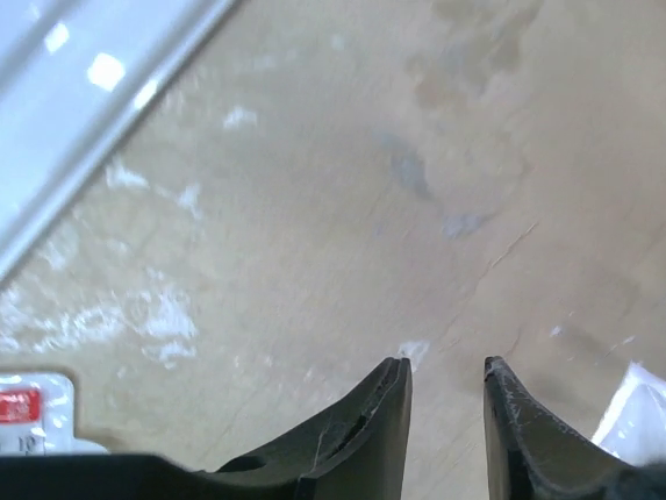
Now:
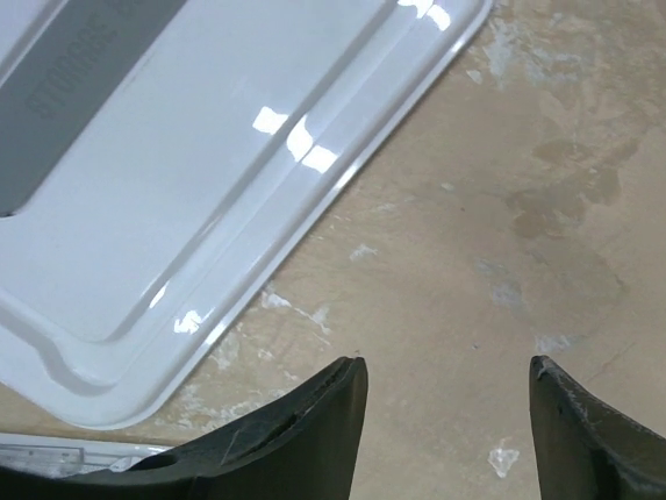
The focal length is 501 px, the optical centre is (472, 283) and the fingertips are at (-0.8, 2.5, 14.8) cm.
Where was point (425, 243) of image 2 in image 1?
[316, 110]
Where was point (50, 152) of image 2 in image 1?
out of view
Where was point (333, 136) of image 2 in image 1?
out of view
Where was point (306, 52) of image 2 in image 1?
out of view
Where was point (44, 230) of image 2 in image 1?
out of view
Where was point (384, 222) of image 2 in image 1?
[263, 82]
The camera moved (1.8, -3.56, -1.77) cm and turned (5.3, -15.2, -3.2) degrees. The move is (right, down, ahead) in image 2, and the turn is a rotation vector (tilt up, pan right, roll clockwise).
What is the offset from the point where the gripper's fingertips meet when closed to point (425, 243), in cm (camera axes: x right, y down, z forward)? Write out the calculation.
Same point in image 1: (316, 110)
Lens distortion: small
With the camera's turn undone = (316, 110) rotated by (-5.3, 15.2, 3.2) degrees = (464, 162)
Parallax in y = 162 - 243 = -81 px
Pixels from centre = 162 - 283 = -121 px
Depth = (focal length · move down - pixels from centre · move ahead) / parallax = (501 · (-3.56) - (-121) · (-1.77)) / (-81) = (-1783.56 - 214.17) / (-81) = -1997.73 / (-81) = 24.7 cm
Right of the camera = (x - centre x) · depth / focal length = (425 - 472) · 24.7 / 501 = -2.3 cm
Down from the camera = (y - centre y) · depth / focal length = (243 - 283) · 24.7 / 501 = -2.0 cm
From the fingertips = (right, down, depth) - fingertips = (-2.3, -2.0, 24.7) - (-0.8, 2.5, 14.8) = (-1.5, -4.5, 9.9) cm
Between the fingers? no
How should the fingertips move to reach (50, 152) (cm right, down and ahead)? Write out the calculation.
Same point in image 1: out of view, so can't triangulate
Depth by eye ≈ 20.7 cm
Right of the camera ≈ -17.7 cm
Down from the camera ≈ -5.5 cm
From the fingertips = (right, down, depth) - fingertips = (-17.7, -5.5, 20.7) - (-0.8, 2.5, 14.8) = (-16.9, -8.0, 5.9) cm
Between the fingers? no
